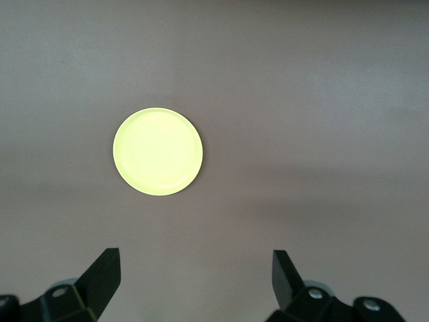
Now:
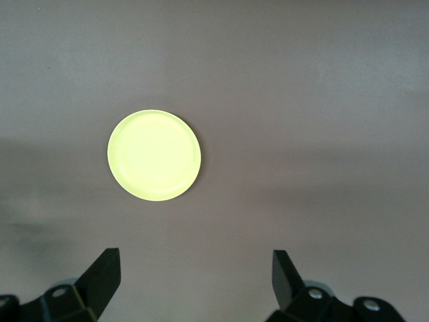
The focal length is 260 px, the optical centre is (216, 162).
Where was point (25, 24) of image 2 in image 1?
[42, 19]
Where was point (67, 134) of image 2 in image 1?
[74, 126]
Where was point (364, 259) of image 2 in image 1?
[347, 259]
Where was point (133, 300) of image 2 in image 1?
[126, 293]
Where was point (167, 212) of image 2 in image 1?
[166, 208]
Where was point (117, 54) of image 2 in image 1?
[130, 54]
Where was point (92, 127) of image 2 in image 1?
[100, 121]
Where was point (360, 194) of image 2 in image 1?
[347, 198]
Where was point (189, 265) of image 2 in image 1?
[184, 260]
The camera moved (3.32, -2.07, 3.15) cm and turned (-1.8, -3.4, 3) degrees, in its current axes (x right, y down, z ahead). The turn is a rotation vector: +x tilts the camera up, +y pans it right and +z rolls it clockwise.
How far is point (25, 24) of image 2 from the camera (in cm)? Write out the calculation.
Match in image 1: (42, 19)
Lens distortion: small
Without the rotation = (42, 19) rotated by (1.8, 3.4, -3) degrees = (54, 23)
Disparity in x = 54 - 25 = 29 px
Pixels from centre = 54 - 216 = -162 px
Depth = (focal length * move right - pixels from centre * move ahead) / disparity = (260 * 3.32 - (-162) * 3.15) / 29 = (863.2 - (-510.3)) / 29 = 1373.5 / 29 = 47.4 cm
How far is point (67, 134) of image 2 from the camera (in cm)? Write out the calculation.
Match in image 1: (74, 126)
Lens distortion: small
Without the rotation = (74, 126) rotated by (1.8, 3.4, -3) degrees = (91, 126)
Disparity in x = 91 - 67 = 24 px
Pixels from centre = 91 - 216 = -125 px
Depth = (focal length * move right - pixels from centre * move ahead) / disparity = (260 * 3.32 - (-125) * 3.15) / 24 = (863.2 - (-393.75)) / 24 = 1256.95 / 24 = 52.4 cm
